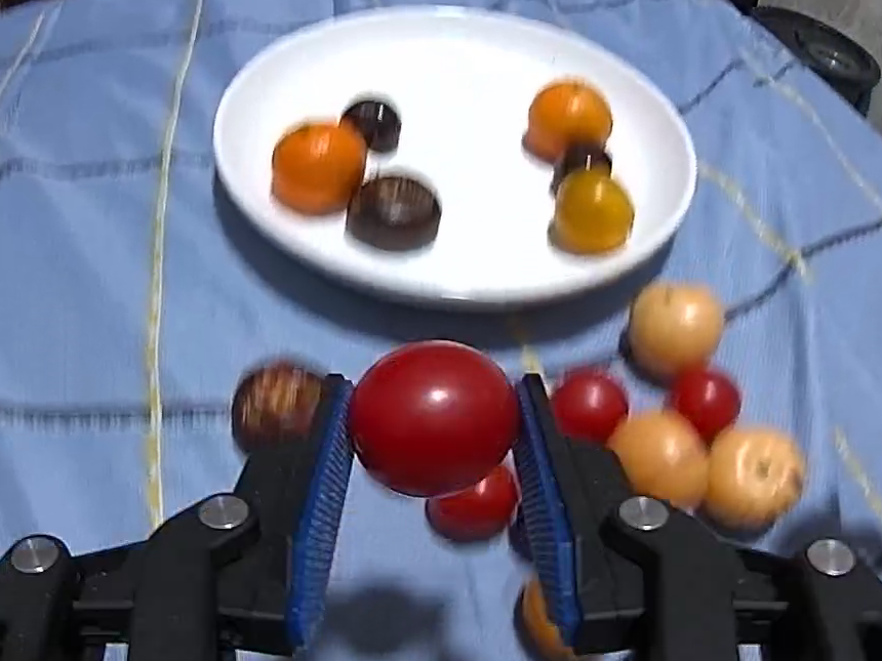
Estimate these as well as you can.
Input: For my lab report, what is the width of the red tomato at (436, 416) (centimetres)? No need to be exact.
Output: 3cm
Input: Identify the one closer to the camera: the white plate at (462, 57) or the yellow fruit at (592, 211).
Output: the yellow fruit
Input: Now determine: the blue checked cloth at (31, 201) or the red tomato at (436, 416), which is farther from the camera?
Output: the blue checked cloth
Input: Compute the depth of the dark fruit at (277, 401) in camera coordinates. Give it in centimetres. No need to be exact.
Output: 22cm
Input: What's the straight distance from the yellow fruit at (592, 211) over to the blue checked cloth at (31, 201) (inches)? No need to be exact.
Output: 12in
